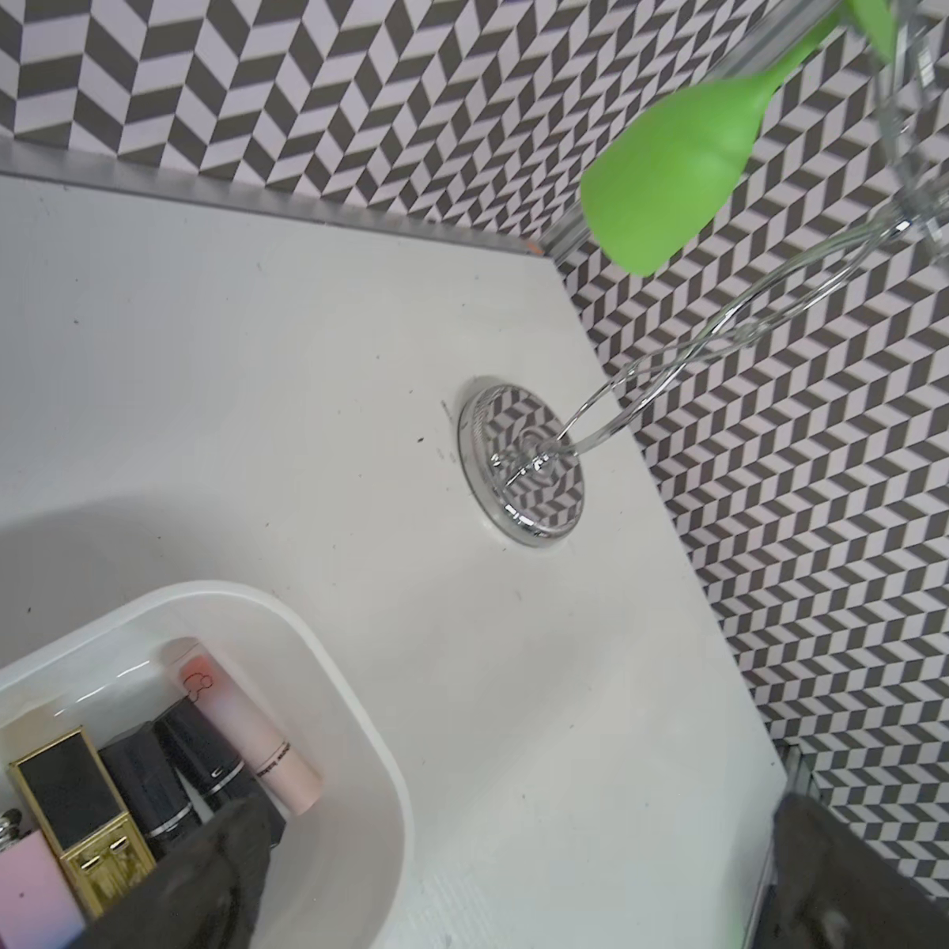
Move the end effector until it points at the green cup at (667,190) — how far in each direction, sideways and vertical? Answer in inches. right 4.3 inches, up 4.2 inches
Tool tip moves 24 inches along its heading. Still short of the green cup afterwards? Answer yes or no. no
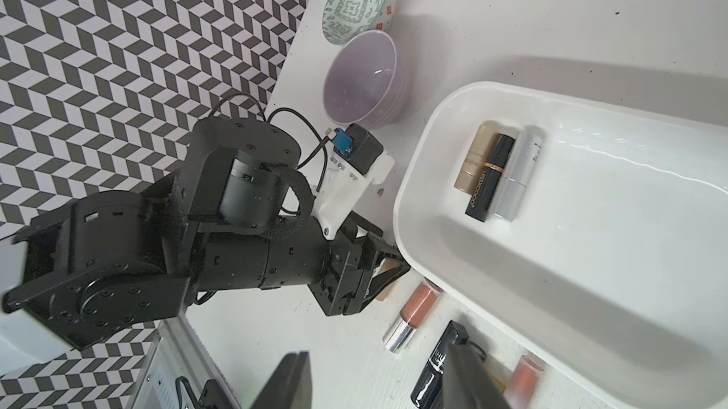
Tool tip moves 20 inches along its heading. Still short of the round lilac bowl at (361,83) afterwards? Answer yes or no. no
